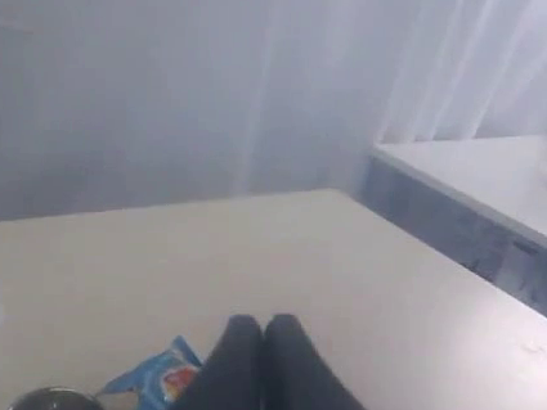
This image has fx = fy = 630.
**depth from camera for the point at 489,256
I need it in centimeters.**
I'd estimate 158.4 cm.

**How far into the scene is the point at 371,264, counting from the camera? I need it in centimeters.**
98.8 cm, roughly.

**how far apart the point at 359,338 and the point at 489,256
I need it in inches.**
Roughly 36.2 in in a straight line.

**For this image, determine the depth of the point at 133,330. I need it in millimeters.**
It's 656 mm away.

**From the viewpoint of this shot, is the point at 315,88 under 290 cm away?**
Yes

